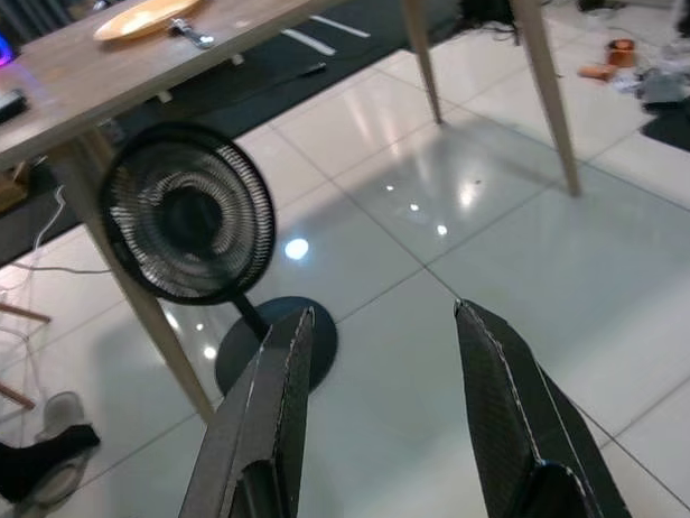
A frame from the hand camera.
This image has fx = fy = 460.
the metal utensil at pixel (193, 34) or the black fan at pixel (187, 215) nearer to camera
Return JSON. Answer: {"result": "metal utensil"}
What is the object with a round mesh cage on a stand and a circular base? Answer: It is an electric fan.
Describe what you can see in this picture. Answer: Your two dark gripper fingers point out over a shiny tiled floor, with a fan standing by a table leg, a plate on the table above, and a person's foot in a slipper at the lower left.
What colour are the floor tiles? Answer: White.
